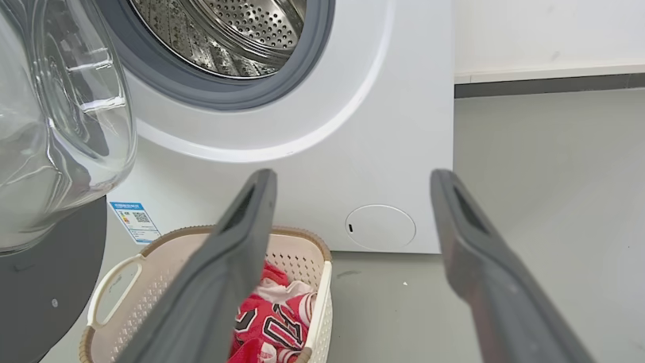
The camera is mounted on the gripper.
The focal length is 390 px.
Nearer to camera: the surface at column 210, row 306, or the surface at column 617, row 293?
surface at column 210, row 306

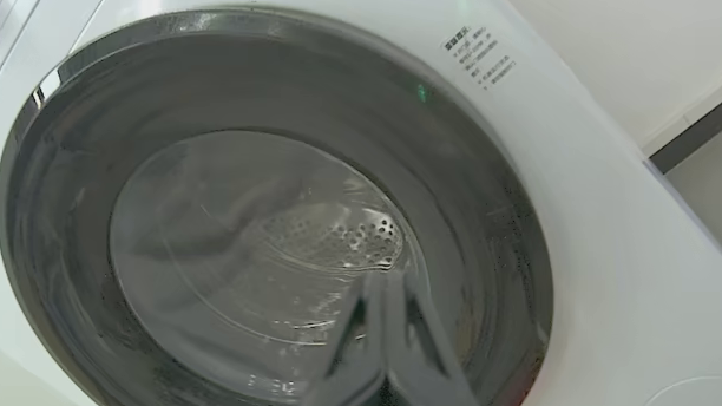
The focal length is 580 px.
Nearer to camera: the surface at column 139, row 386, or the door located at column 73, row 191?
door located at column 73, row 191

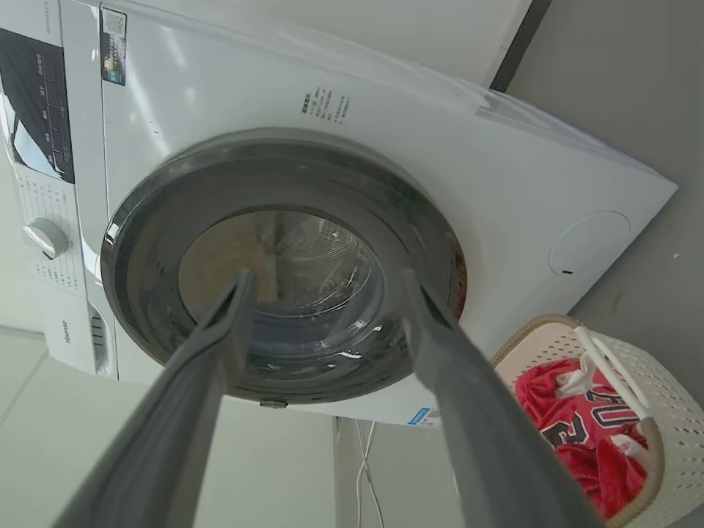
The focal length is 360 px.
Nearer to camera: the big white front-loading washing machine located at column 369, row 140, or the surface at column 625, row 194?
big white front-loading washing machine located at column 369, row 140

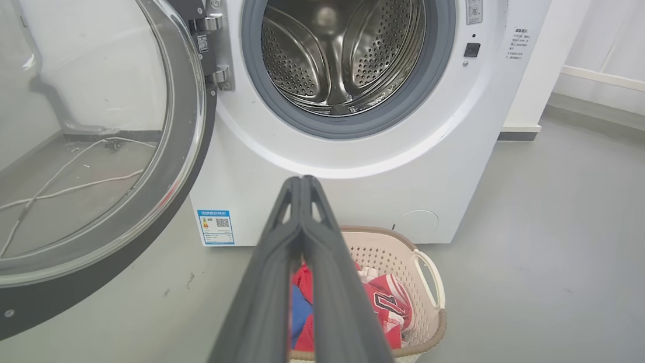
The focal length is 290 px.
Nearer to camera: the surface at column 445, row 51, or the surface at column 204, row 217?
surface at column 445, row 51

